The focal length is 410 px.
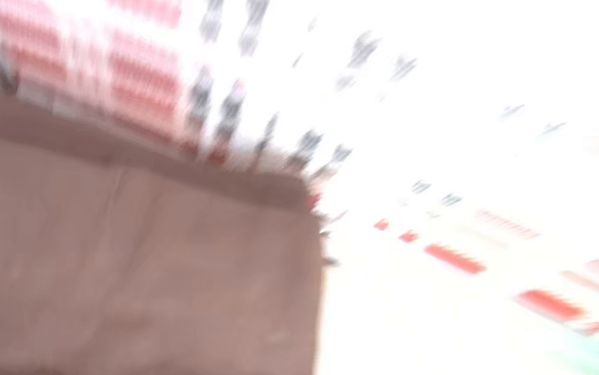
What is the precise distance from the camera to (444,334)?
429 mm

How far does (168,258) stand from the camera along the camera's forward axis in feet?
1.060

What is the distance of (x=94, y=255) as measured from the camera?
30.4 centimetres

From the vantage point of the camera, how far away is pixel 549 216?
16.17 inches

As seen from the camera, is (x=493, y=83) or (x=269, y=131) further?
(x=269, y=131)

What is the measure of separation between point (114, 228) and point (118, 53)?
150 millimetres

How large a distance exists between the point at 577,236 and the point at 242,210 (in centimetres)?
30.0

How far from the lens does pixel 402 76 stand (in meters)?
0.330

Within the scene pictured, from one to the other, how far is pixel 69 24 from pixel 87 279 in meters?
0.209

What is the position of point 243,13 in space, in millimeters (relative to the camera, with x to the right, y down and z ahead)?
(-44, -116, 312)

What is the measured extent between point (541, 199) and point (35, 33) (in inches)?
18.38

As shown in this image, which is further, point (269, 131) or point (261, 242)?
point (269, 131)

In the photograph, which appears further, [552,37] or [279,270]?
[279,270]

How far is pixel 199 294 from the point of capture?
319 mm

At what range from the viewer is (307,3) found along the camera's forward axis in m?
0.299

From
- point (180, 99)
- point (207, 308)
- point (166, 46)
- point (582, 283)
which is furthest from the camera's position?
point (582, 283)

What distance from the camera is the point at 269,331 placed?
320 mm

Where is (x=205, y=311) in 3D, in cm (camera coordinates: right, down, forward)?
(-7.6, 9.3, 31.5)

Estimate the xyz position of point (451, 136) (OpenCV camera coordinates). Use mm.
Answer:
(115, -35, 364)

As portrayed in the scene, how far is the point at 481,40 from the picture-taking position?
29.9 centimetres

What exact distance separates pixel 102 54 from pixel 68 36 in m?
0.033

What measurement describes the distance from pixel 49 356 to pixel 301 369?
0.194 metres

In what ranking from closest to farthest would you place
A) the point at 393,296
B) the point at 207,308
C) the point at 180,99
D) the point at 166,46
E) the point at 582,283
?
1. the point at 207,308
2. the point at 166,46
3. the point at 180,99
4. the point at 393,296
5. the point at 582,283
